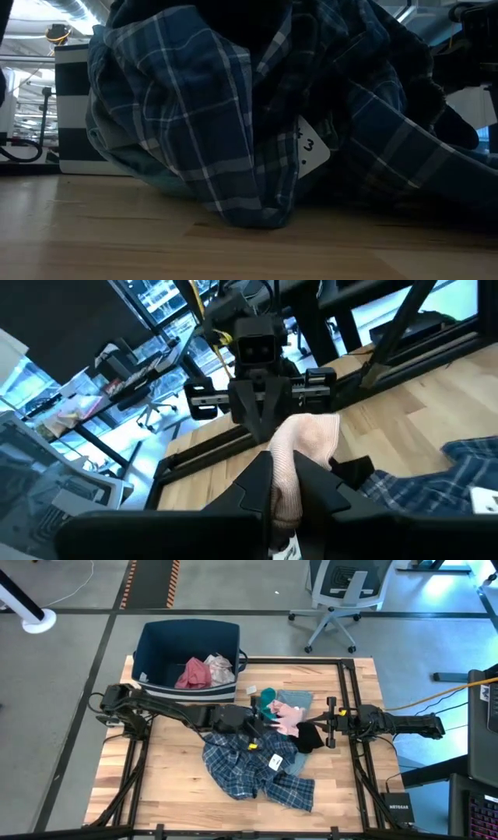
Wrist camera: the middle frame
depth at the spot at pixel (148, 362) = 206.0 centimetres
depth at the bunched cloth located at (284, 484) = 8.4 centimetres
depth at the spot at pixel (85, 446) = 272.3 centimetres
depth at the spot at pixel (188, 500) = 54.5 centimetres
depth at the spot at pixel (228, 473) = 54.2 centimetres
